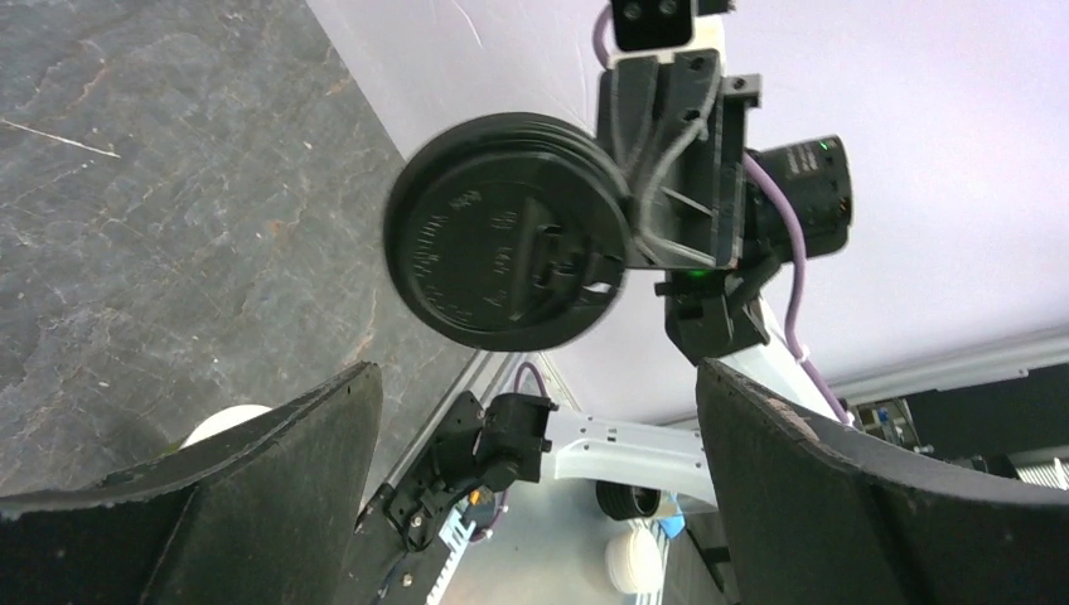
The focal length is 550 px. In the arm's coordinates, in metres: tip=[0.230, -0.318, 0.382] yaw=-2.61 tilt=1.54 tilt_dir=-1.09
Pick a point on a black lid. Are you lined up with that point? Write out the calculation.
Black lid: at (506, 227)
Going straight down, the gripper lands at: (36, 553)
Gap right in the picture ≈ -0.008 m, ignoring height (the point only appears right of the landing spot because of the viewpoint)
Gap up in the picture ≈ 0.052 m
Picture right, in the arm's axes = (cos(yaw), sin(yaw)) = (cos(-2.61), sin(-2.61)) = (-0.862, -0.507)
Picture up, in the arm's axes = (-sin(yaw), cos(yaw)) = (0.507, -0.862)
Move = gap right * picture right + gap up * picture up = -0.008 * (-0.862, -0.507) + 0.052 * (0.507, -0.862) = (0.033, -0.041) m
Target = tip + move = (0.230, -0.318) + (0.033, -0.041) = (0.263, -0.359) m
Distance to move = sqrt(0.033^2 + (-0.041)^2) = 0.053 m
Lined up (within 0.02 m)? 0.053 >= 0.02, so no
